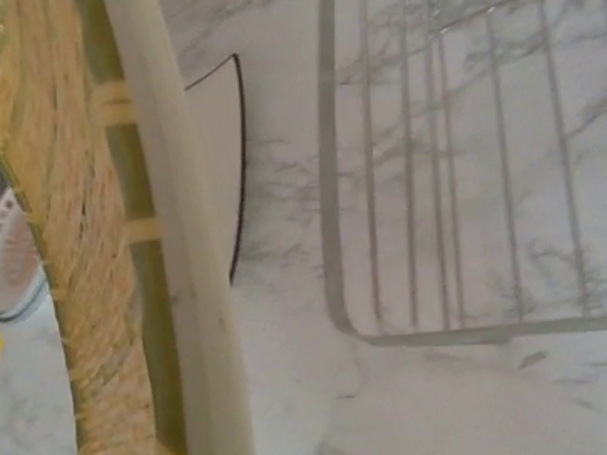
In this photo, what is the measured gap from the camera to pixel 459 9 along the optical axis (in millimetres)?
459

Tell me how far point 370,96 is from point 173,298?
446 millimetres

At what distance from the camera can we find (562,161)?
384 millimetres

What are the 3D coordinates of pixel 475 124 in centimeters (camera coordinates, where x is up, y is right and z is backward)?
(6.3, 10.5, -42.6)

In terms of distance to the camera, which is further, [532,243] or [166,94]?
[532,243]

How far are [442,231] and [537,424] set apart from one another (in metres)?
0.12

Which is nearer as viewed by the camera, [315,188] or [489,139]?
[489,139]

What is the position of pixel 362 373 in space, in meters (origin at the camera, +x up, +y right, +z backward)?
(-0.093, 0.036, -0.426)

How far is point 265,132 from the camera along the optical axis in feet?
1.80

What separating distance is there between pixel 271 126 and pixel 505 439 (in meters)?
0.30

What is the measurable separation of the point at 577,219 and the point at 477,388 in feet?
0.35

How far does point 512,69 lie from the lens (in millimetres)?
421

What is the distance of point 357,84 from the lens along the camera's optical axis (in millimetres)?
499

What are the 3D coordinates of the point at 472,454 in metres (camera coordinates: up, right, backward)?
(-0.123, 0.090, -0.369)

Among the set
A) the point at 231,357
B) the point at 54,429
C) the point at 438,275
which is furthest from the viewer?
the point at 54,429

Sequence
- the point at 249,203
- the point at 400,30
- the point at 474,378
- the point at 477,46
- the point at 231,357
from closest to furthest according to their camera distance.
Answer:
the point at 231,357 → the point at 474,378 → the point at 477,46 → the point at 400,30 → the point at 249,203

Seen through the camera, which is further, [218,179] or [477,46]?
[218,179]

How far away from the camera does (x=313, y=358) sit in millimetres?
454

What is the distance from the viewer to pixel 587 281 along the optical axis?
35.8 cm

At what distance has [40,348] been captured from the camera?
2.256 ft

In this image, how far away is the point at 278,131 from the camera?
21.25 inches

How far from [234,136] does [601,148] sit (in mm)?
297

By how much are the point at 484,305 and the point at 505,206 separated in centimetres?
5.8
